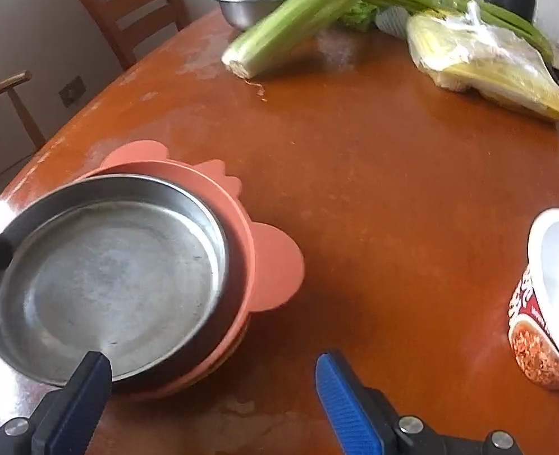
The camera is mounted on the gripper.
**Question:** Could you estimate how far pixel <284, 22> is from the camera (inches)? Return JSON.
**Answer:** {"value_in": 12.4}

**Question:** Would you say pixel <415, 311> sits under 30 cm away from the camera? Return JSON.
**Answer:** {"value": true}

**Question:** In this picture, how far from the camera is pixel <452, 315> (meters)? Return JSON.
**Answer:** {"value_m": 0.177}

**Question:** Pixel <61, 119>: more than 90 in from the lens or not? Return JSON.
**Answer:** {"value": false}

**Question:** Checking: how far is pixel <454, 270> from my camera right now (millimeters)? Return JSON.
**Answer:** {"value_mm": 196}

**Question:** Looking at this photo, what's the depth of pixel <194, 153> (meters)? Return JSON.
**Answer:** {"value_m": 0.269}

